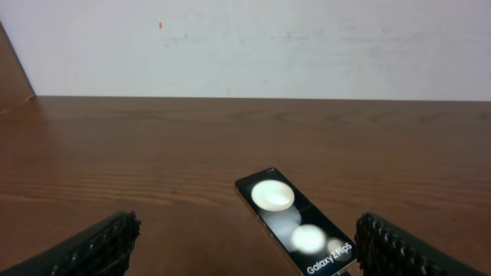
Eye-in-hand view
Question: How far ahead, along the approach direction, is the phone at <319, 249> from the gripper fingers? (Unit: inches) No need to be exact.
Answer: 4 in

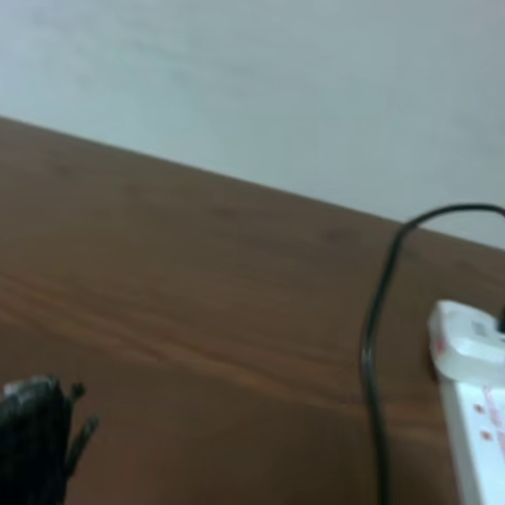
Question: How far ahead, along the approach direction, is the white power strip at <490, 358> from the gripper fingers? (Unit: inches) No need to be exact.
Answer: 7 in

